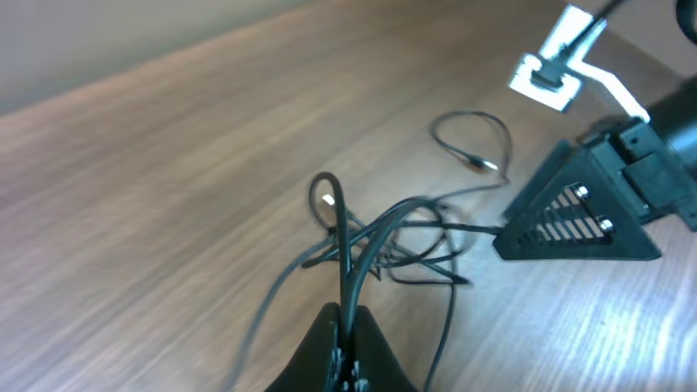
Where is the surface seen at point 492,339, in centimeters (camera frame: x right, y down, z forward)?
(13.4, 13.3, 32.7)

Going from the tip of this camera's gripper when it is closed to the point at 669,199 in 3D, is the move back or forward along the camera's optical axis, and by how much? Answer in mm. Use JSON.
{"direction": "forward", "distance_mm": 76}

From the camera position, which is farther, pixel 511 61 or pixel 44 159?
pixel 511 61

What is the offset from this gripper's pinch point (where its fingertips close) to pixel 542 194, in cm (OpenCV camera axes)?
(11.0, -3.5, 10.2)

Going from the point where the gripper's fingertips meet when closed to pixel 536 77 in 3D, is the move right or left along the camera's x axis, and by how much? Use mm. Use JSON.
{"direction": "right", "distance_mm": 115}

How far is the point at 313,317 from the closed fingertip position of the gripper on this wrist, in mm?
220

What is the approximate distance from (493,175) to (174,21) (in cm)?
42.3

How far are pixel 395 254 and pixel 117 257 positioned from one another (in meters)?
0.246

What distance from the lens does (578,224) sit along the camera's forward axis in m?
0.199

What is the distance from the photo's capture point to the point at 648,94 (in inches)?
24.36

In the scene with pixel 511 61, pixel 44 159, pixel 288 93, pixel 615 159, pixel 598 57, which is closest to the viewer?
pixel 615 159

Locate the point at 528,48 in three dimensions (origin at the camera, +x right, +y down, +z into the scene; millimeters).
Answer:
(313, -258, 610)

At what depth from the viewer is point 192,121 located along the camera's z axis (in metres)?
0.377

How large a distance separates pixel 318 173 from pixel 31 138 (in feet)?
0.891

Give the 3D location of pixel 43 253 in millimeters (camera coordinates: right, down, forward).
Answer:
(-246, 45, 281)

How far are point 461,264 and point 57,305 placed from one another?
1.146ft

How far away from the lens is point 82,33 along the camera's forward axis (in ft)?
1.136

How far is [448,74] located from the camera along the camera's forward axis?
0.520m

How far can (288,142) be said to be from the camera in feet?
1.283

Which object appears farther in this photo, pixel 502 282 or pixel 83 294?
pixel 502 282

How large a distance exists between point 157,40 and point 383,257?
0.360 meters

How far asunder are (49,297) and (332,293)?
22.0 centimetres

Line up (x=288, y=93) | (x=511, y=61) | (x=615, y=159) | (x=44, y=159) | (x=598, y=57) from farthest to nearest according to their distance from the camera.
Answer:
(x=598, y=57)
(x=511, y=61)
(x=288, y=93)
(x=44, y=159)
(x=615, y=159)

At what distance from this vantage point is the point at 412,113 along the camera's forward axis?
0.459 meters

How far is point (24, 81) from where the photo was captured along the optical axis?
338 millimetres

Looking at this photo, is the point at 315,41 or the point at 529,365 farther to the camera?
the point at 315,41

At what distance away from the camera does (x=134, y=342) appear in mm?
263
